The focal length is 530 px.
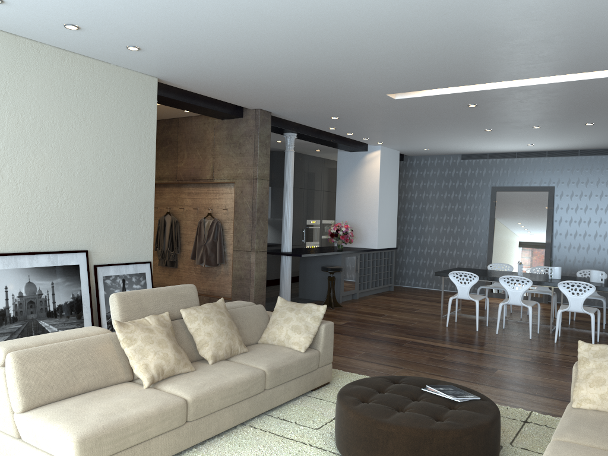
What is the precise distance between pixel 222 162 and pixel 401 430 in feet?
17.6

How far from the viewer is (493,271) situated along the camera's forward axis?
865 centimetres

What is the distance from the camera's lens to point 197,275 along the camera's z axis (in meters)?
8.05

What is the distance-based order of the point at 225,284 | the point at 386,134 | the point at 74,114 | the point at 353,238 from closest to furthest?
the point at 74,114
the point at 225,284
the point at 386,134
the point at 353,238

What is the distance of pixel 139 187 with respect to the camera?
5611 millimetres

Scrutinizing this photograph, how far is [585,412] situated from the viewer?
3222 mm

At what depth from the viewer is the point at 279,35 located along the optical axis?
428 cm

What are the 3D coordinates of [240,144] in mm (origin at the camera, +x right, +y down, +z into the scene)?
(-901, -1178, 7435)

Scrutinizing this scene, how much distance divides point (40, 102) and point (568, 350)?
641 centimetres

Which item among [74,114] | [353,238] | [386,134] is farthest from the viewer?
[353,238]

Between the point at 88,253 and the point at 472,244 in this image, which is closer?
the point at 88,253

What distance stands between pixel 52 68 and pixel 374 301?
6.74 metres

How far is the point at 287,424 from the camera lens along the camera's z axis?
3814mm

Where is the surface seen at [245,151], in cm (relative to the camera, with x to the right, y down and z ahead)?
(-82, -107, 738)

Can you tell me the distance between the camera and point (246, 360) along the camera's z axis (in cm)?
413

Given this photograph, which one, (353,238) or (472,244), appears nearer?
(353,238)

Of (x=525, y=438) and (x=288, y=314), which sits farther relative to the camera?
(x=288, y=314)

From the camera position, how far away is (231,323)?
4273 mm

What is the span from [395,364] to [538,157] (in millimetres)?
6837

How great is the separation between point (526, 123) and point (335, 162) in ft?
20.7

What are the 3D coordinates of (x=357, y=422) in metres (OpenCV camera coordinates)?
(0.32, 1.17, 3.16)

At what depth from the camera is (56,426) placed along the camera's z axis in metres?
2.78

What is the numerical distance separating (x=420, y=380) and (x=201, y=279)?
4.82 metres
